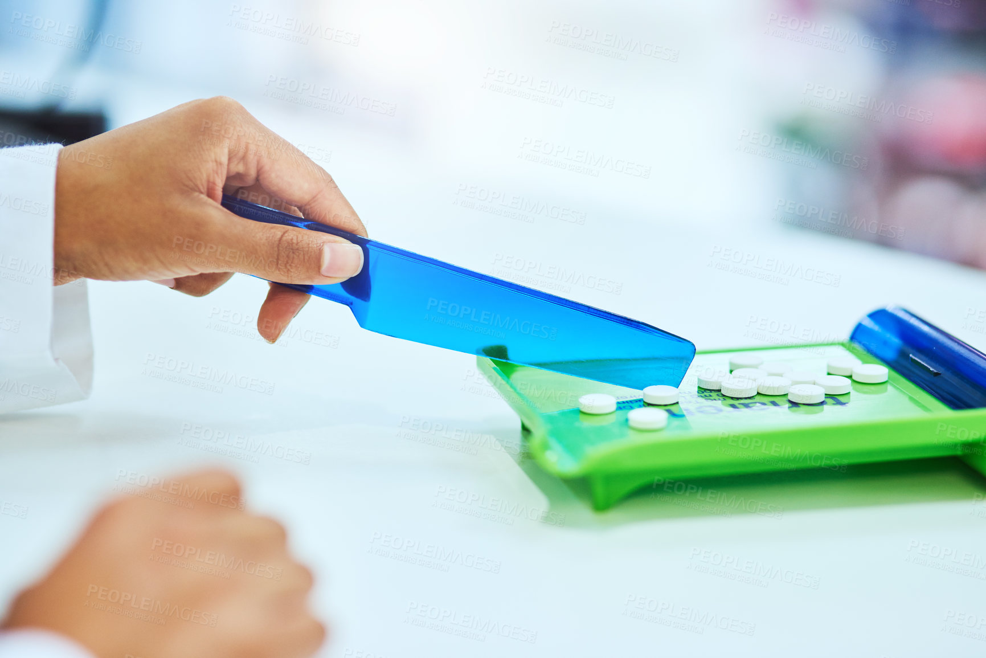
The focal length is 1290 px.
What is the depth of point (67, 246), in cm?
48.2
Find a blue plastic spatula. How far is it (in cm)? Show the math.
Position in the image: (491, 314)
Edges: (223, 203), (684, 373)
Span in the image = sqrt((684 - 223)**2 + (373 - 203)**2) = 491 px
True span ~ 18.5 cm
Distance from the camera = focal length * true span / span in the image = 1290 * 18.5 / 491 = 48.6 cm
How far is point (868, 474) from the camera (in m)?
0.471
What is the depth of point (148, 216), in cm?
47.5
